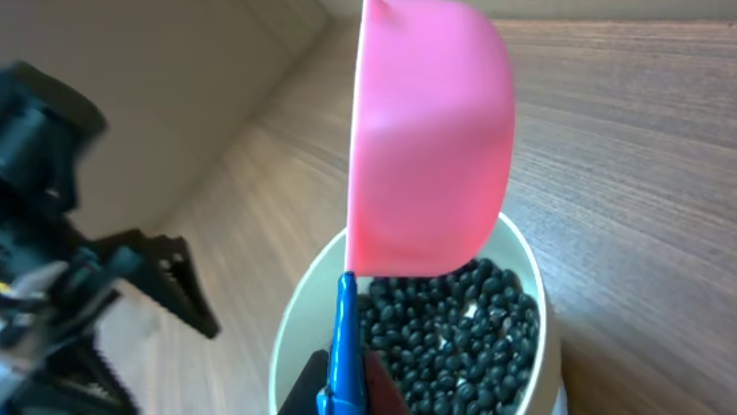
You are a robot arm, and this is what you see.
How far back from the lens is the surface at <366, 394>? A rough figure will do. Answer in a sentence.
It's roughly 7 centimetres from the lens.
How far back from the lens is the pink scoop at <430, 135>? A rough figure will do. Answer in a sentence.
It's roughly 9 centimetres from the lens.
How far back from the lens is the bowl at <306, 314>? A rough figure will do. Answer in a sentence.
It's roughly 29 centimetres from the lens.
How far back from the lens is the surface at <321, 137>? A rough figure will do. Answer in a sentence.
It's roughly 63 centimetres from the lens.
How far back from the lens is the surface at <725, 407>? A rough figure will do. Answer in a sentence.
It's roughly 20 centimetres from the lens.
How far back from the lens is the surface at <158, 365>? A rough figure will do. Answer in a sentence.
It's roughly 58 centimetres from the lens.
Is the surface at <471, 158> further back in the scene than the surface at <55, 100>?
no
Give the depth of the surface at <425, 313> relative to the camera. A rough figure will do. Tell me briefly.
Approximately 28 centimetres.
